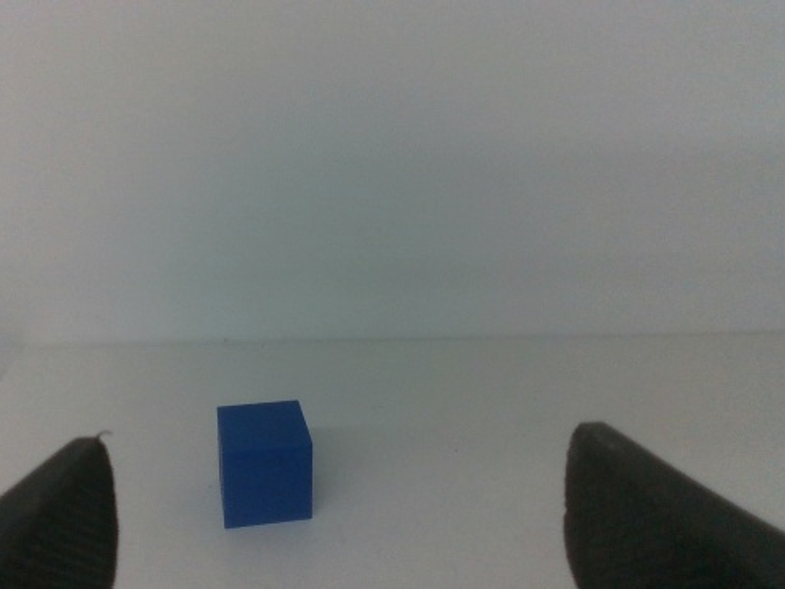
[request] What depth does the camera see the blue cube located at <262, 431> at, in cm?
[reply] The blue cube located at <262, 431> sits about 42.0 centimetres away.
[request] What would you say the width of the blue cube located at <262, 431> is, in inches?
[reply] Roughly 2.0 inches.
